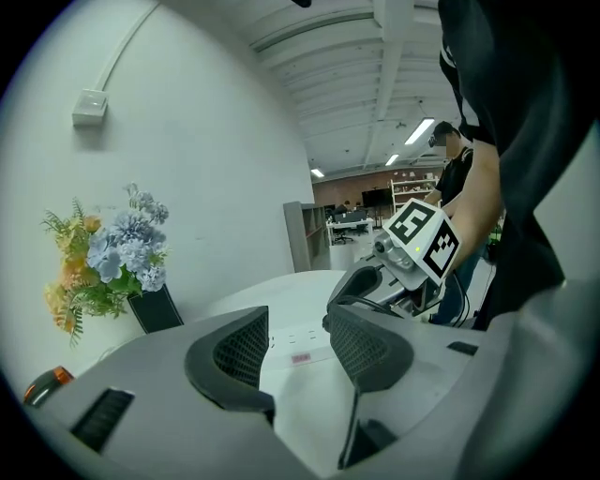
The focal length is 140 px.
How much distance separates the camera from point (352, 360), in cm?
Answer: 7.6
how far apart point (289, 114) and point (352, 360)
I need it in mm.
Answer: 2098
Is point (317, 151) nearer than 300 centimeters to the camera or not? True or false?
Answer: False
